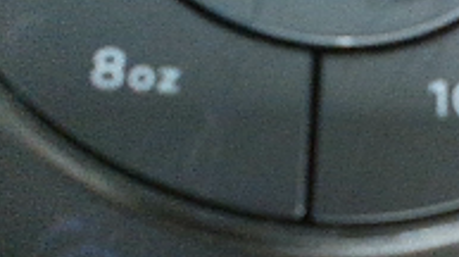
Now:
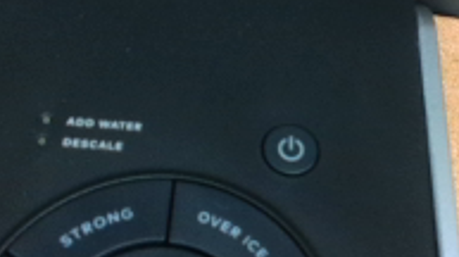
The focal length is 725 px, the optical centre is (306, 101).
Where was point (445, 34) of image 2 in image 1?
out of view
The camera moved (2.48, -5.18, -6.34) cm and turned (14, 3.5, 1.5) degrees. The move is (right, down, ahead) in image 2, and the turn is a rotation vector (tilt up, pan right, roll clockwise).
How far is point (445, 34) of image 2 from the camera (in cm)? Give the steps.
Same point in image 1: out of view, so can't triangulate
Depth by eye ≈ 56.2 cm
